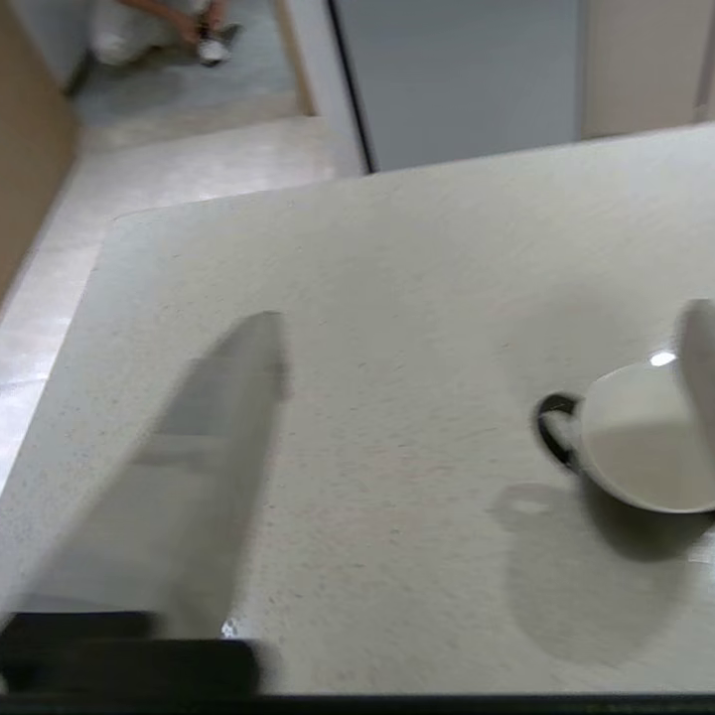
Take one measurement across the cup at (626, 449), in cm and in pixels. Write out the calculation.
True size ≈ 7.7 cm
Edges: (598, 380), (652, 511)
Size in the image = √((652 - 598)² + (511 - 380)²) = 142 px
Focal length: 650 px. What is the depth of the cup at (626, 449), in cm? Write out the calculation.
Distance from the camera = focal length × true size / size in the image = 650 × 7.7 / 142 = 35.2 cm
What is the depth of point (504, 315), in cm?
52.8
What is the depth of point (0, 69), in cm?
213.4
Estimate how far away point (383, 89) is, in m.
1.638
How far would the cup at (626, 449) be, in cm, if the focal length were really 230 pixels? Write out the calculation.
Distance from the camera = focal length × true size / size in the image = 230 × 7.7 / 142 = 12.5 cm
